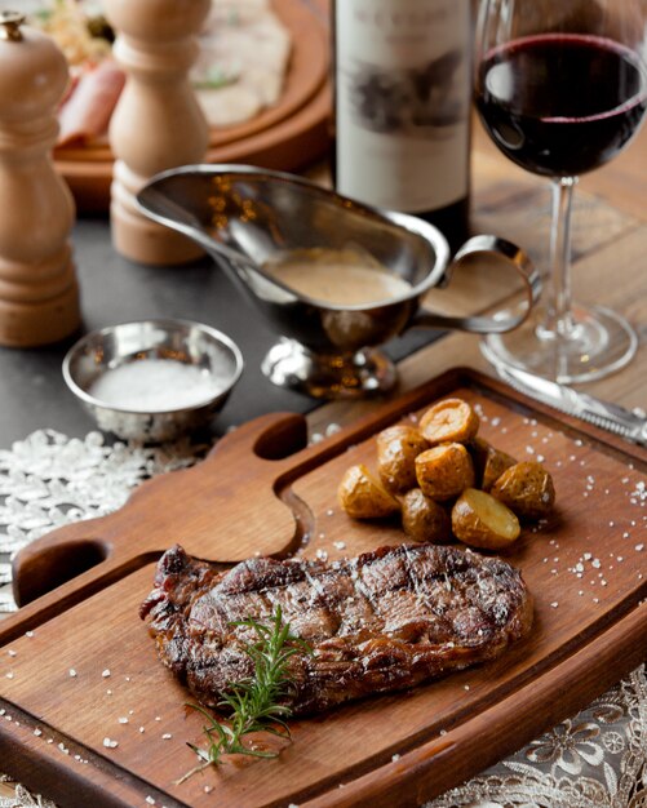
Width-wise, the roasted baby potato at pixel (x=483, y=520) comes in at 0.030 m.
At full length, the small metal bowl at pixel (x=153, y=347) measures close to 0.085 m.
The real-world distance between the grilled steak at pixel (x=338, y=618) and the rosemary sprig at pixel (x=252, y=696) is approximately 0.052 m.
Edge to edge, the silver gravy boat at pixel (x=319, y=223) spans 0.096 m.
Taking its longest dimension, the grilled steak at pixel (x=338, y=618) measures about 0.148 m.
